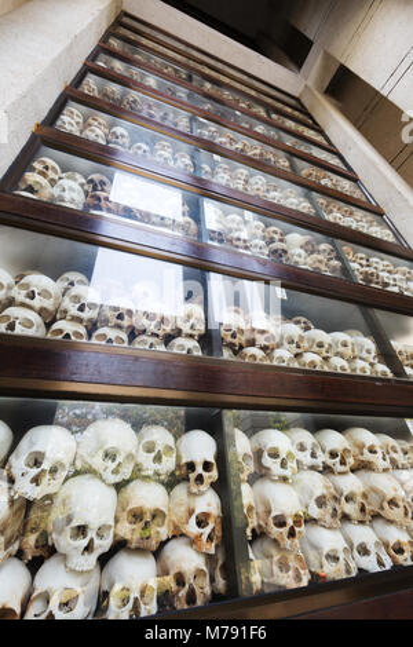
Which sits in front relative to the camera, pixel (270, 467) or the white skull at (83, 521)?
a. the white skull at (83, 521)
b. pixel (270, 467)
a
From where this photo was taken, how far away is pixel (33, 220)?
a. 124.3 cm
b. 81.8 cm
b
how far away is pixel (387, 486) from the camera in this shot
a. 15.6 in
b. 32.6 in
b
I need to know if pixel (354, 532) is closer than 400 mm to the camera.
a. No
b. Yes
a
